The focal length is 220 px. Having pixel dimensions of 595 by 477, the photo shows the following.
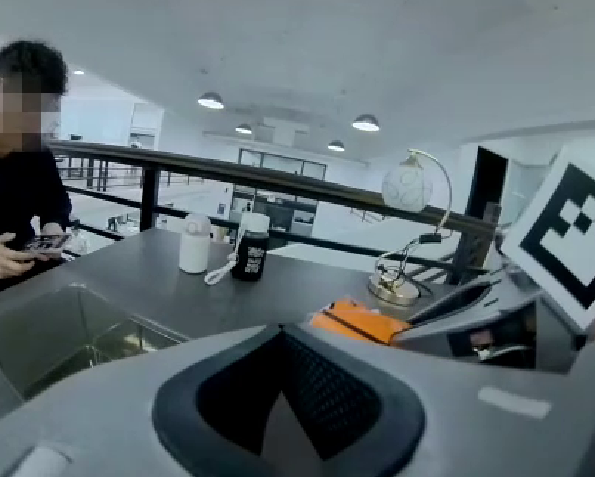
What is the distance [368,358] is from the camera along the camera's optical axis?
0.08 metres

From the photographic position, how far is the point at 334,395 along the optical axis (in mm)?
76

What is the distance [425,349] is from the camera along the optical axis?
0.477ft

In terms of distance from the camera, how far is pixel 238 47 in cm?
298.4

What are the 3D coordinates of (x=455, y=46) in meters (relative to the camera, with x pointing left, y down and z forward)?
(-2.193, -2.523, 2.041)

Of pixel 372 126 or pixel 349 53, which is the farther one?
pixel 372 126

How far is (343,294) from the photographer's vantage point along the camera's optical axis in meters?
0.57

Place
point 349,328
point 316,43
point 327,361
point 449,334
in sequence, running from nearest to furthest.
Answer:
point 327,361
point 449,334
point 349,328
point 316,43

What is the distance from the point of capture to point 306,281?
1.961ft

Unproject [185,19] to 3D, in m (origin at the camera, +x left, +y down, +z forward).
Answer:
(1.694, -3.334, 2.250)

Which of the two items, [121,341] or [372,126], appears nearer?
[121,341]

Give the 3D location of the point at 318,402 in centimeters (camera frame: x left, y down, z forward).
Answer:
(-0.9, 6.9, 8.4)

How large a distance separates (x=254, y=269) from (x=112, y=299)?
0.30m

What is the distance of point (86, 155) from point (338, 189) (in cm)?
111.4

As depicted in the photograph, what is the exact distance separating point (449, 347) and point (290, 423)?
7.81 inches

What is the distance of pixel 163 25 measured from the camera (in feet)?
6.89

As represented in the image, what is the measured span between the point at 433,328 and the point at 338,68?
4363 millimetres

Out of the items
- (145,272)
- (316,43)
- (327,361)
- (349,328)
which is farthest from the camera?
(316,43)

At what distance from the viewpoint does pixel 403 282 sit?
2.098 ft

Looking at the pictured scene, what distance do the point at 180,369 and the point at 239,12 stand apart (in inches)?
157.17

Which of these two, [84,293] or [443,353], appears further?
[84,293]

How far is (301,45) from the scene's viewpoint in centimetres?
282.9

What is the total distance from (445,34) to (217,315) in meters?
3.78
